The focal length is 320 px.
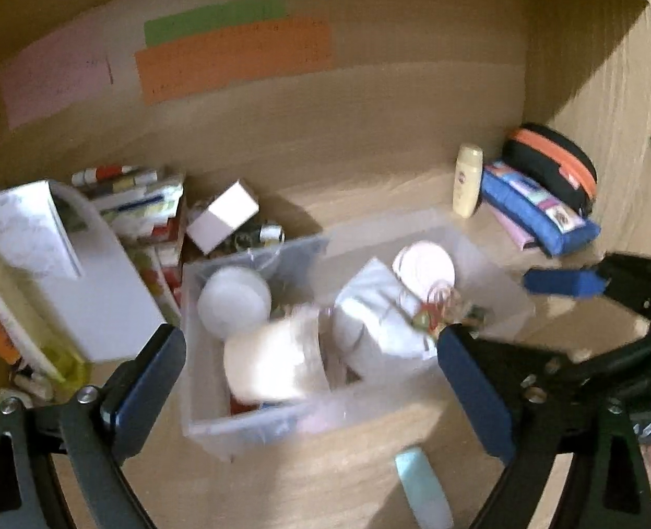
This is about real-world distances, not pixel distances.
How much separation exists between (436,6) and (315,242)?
1.057 ft

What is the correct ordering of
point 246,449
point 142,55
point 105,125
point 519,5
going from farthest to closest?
point 519,5 > point 105,125 > point 142,55 > point 246,449

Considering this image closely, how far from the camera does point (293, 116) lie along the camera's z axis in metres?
0.324

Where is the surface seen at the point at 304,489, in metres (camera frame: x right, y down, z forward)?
(-0.013, 0.164, 0.192)

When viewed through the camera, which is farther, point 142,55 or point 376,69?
point 376,69

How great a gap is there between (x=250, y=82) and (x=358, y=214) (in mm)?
220

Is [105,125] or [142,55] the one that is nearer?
[142,55]

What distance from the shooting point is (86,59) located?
0.677 feet

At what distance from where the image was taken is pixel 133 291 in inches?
9.37

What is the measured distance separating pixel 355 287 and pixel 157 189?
0.625ft

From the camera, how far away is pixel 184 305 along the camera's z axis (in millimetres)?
235

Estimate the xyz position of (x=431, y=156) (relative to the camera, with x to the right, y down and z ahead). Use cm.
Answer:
(14.7, -14.6, 40.8)

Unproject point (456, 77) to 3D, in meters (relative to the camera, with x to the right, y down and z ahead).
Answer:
(0.176, -0.241, 0.345)

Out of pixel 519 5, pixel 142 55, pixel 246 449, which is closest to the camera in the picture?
pixel 246 449

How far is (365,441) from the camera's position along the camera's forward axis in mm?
219

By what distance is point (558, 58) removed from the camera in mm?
285

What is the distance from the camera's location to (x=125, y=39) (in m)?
0.212

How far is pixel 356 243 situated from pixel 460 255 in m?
0.102

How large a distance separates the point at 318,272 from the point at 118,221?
197 millimetres

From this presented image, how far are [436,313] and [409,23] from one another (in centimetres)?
31.9

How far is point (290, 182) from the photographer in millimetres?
370

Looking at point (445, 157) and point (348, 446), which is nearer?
point (348, 446)

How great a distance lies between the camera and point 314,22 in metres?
0.264
